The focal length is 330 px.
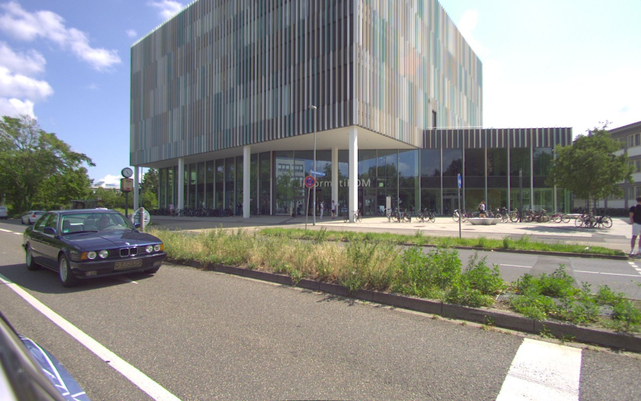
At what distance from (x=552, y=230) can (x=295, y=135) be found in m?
21.8

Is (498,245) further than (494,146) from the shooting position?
No

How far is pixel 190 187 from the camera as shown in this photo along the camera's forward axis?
175ft

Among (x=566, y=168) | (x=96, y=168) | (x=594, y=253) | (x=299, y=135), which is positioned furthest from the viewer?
(x=96, y=168)

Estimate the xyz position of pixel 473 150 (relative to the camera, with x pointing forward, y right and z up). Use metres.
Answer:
(38.92, 18.49, 5.57)

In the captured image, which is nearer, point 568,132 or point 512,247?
point 512,247

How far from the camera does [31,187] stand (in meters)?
54.5

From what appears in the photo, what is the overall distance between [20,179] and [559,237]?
69511mm

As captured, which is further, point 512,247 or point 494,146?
point 494,146

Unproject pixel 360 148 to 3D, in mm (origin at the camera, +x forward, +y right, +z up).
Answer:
(38249, 5201, 5712)

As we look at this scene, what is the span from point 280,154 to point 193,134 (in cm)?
1178

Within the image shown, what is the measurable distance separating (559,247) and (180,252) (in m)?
12.4

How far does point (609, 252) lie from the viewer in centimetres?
1024

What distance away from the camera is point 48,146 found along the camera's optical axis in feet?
178

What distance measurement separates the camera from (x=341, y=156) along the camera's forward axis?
144ft

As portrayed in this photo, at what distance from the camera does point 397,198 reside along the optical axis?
39.5 metres

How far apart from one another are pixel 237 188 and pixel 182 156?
8.57 metres

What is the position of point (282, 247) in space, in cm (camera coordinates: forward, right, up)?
(755, -74, -107)

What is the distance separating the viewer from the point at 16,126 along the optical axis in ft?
177

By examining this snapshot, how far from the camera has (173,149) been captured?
46988mm

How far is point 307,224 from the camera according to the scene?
28897mm

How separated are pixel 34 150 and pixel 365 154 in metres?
56.2

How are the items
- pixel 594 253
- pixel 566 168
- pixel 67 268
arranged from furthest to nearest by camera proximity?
pixel 566 168 → pixel 594 253 → pixel 67 268
